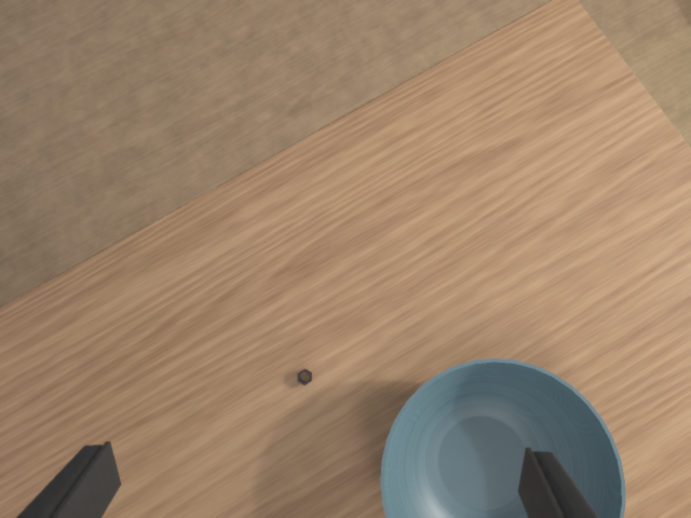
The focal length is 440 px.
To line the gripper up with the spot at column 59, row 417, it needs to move 26.7 centimeters left.
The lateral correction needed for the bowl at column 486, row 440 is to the right.
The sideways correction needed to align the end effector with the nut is 4.2 centimeters left.
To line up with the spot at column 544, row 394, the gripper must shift right.
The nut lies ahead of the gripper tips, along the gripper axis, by 25.7 centimeters.
